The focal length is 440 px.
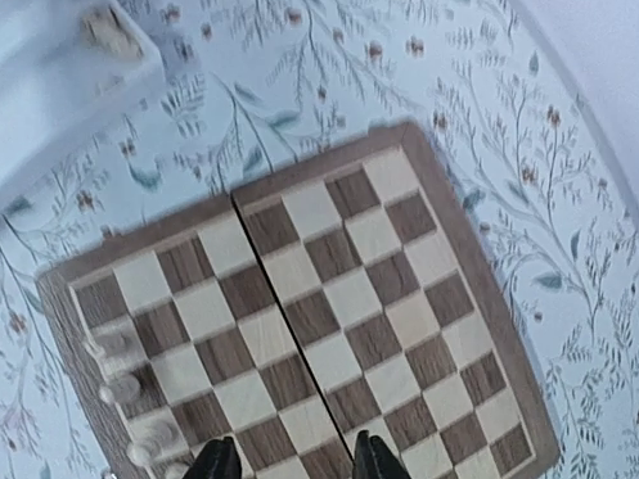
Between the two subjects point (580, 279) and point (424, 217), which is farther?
point (580, 279)

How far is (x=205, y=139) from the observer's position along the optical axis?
30.5 centimetres

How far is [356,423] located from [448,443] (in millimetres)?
67

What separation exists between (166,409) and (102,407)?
4.3 cm

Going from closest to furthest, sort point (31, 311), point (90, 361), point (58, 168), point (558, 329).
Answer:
point (90, 361)
point (31, 311)
point (58, 168)
point (558, 329)

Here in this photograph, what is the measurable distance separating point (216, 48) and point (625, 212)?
1.317 feet

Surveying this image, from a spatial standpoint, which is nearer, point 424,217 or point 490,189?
point 424,217

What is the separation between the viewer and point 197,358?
0.252 metres

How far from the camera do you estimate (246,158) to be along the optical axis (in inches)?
12.08

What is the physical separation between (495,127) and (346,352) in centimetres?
22.6

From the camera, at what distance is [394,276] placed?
281mm

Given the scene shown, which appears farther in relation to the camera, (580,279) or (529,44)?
(529,44)

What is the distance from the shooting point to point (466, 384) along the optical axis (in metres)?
0.274

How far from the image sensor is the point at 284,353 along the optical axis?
0.854 ft

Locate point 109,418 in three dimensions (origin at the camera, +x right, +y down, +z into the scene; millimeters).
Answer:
(-129, 113, 237)

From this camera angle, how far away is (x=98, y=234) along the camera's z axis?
0.280 metres

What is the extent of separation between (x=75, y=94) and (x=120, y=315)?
0.595 feet

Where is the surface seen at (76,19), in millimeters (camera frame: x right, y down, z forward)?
(-201, -185, 296)

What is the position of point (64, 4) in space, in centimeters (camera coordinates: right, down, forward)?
(-22.4, -21.1, 30.5)

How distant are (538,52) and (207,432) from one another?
439 millimetres

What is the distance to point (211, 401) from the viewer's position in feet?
0.815

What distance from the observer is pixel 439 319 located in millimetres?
280

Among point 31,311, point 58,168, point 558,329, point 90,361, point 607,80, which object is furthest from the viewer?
point 607,80
